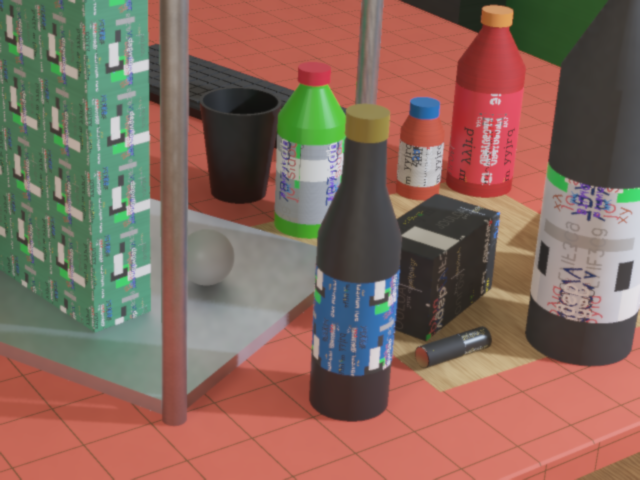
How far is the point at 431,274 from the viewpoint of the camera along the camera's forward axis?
104.7cm

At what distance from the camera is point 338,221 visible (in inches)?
35.75

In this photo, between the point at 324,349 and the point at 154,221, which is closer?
the point at 324,349

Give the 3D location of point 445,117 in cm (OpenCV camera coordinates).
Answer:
(14.8, -14.4, 154.7)

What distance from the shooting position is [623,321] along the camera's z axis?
104.2 centimetres

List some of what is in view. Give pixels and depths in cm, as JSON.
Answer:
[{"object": "box", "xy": [443, 262], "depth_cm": 105.8}]

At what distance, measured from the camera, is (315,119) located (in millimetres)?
1189

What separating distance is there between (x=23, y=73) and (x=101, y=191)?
11.1 cm

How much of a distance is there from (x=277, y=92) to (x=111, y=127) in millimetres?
592

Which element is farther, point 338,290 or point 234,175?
point 234,175

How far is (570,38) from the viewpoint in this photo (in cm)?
400.9

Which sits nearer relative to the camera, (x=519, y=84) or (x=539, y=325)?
(x=539, y=325)

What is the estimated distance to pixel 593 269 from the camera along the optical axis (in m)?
1.014

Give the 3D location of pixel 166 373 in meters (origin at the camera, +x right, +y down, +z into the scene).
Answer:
(-0.109, 0.094, 0.931)

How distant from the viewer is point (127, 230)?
1023 mm

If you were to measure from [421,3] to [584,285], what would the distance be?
3.160 meters

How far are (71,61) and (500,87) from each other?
0.491 m

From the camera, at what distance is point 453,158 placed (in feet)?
4.408
